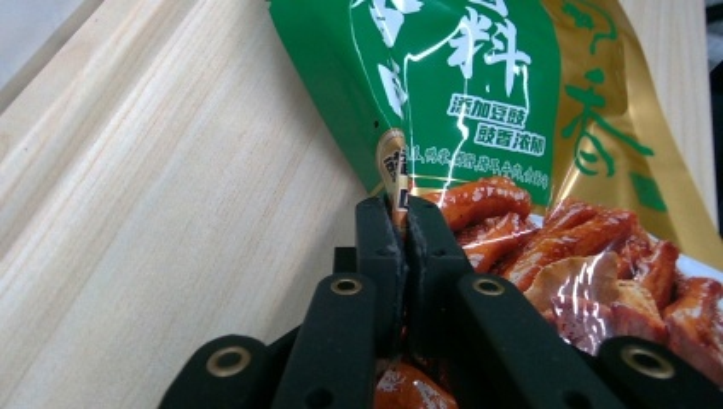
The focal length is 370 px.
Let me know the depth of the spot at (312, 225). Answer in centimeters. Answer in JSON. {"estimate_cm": 11.8}
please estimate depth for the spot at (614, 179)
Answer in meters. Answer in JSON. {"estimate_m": 0.110}
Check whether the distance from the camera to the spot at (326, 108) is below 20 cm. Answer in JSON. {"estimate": true}
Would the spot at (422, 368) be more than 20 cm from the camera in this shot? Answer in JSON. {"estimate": false}
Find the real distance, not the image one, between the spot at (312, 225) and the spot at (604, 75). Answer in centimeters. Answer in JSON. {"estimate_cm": 11.3}
